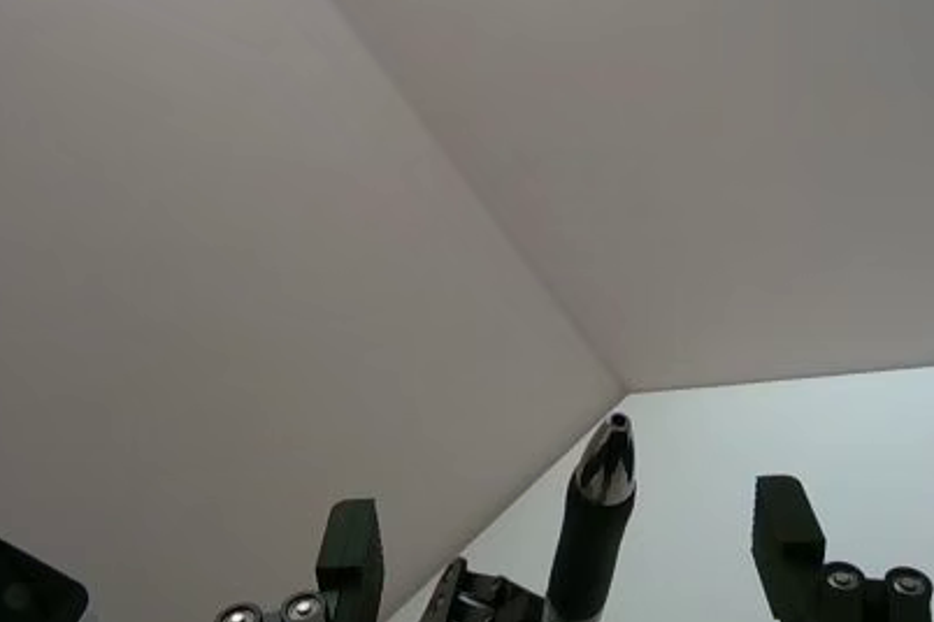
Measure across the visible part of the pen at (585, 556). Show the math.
Physical size ≈ 1.1 cm
Edge pixels: (556, 550), (615, 563)
Size in pixels = √((615 − 556)² + (563 − 550)²) = 60 px
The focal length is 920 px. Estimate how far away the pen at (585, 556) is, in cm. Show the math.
Distance = focal length × physical size ÷ size in pixels = 920 × 1.1 ÷ 60 = 16.9 cm
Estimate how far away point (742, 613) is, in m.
0.52
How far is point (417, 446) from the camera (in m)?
0.83
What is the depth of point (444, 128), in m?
0.89
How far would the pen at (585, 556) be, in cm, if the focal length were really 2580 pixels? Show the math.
Distance = focal length × physical size ÷ size in pixels = 2580 × 1.1 ÷ 60 = 47.3 cm
